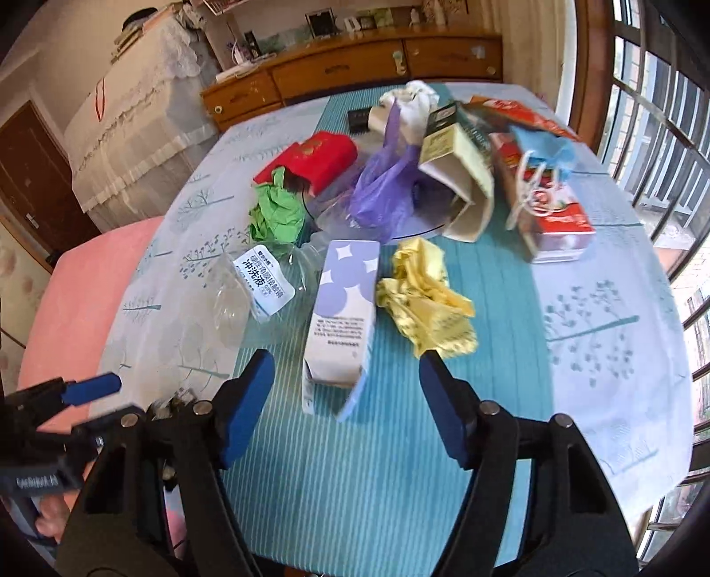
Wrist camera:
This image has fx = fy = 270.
The distance from the camera to the spot at pixel x=240, y=334 comes out to 189 millimeters.
From the viewpoint of this photo, the spot at pixel x=331, y=183 is 265 millimeters away.
In this image, the depth of the spot at pixel x=470, y=348 is roughly 139 millimeters.
The distance from the camera to the spot at pixel x=156, y=322 comes out to 220 millimeters.
Measured from the camera, the spot at pixel x=238, y=81 is 776 millimeters away.
The camera sees the spot at pixel x=435, y=298 at a depth of 150 millimeters.
Looking through the camera, the spot at pixel x=453, y=400 is about 79 millimeters away.
